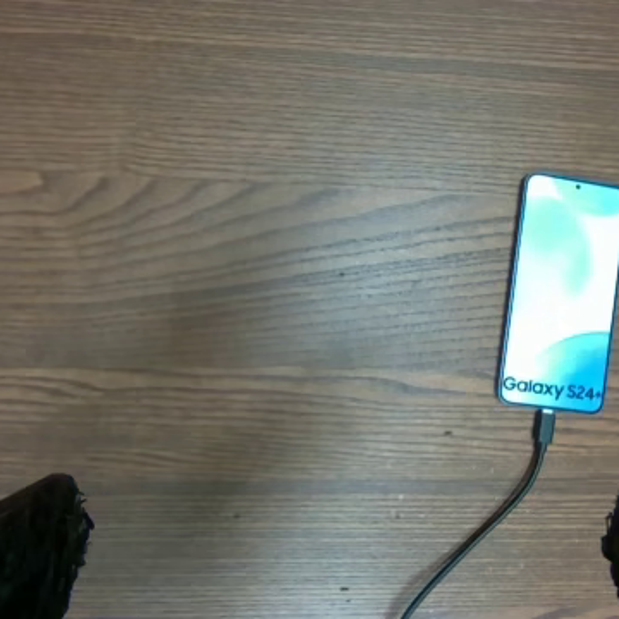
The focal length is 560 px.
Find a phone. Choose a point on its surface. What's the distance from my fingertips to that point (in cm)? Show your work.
Where the fingertips would meet: pixel (352, 507), depth ≈ 9.5 cm
Phone: pixel (564, 284), depth ≈ 38.2 cm
Ahead = object depth − fingertip depth = 38.2 − 9.5 = 28.7 cm
Right of the fingertips ≈ 14.3 cm
Down from the fingertips ≈ -5.1 cm
Distance = √(ahead² + right² + down²) = √(28.7² + 14.3² + (-5.1)²) = 32.5 cm
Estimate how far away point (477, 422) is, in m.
0.38
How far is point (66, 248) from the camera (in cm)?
35.4
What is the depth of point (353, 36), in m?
0.38
